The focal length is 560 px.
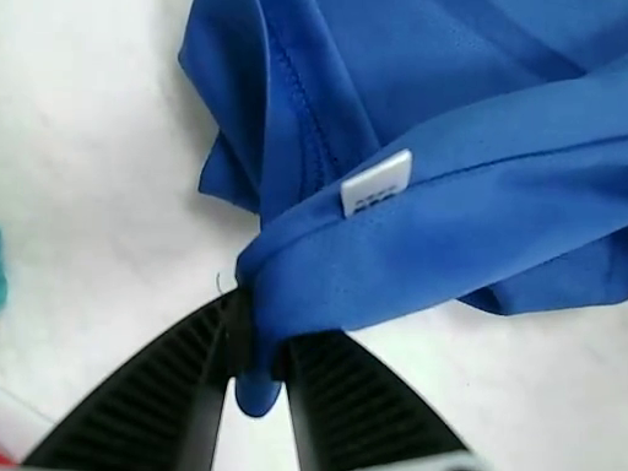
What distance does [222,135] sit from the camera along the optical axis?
16.2 cm

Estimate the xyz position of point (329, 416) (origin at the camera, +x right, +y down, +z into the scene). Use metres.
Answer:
(0.002, 0.030, 0.094)

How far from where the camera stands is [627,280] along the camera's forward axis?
0.175 m

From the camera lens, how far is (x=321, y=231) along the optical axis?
124 mm

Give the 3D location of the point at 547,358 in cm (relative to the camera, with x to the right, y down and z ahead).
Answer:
(7.6, 4.0, 18.9)

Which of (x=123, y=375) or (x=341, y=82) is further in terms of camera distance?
(x=341, y=82)

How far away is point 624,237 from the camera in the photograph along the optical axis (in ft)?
0.557

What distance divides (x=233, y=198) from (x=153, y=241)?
0.031 m

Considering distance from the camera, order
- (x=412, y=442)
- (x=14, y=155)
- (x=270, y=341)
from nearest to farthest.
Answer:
(x=412, y=442) → (x=270, y=341) → (x=14, y=155)

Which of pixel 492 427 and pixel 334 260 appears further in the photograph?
pixel 492 427

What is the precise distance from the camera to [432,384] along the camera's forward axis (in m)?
0.190

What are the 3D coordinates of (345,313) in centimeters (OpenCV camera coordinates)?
(0.7, 1.7, 12.4)

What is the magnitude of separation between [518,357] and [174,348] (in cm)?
12.5

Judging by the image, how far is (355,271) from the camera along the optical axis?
0.125 meters

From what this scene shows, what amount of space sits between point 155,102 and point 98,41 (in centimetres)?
2.4

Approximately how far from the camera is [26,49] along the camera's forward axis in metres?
0.162

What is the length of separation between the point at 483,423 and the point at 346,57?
0.128 m

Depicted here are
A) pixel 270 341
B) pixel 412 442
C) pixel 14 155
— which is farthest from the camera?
pixel 14 155

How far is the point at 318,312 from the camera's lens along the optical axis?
0.122m

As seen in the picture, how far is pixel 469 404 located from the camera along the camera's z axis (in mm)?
192

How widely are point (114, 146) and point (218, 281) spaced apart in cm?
5.4

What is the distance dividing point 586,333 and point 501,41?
9.7 cm

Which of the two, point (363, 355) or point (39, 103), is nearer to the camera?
point (363, 355)
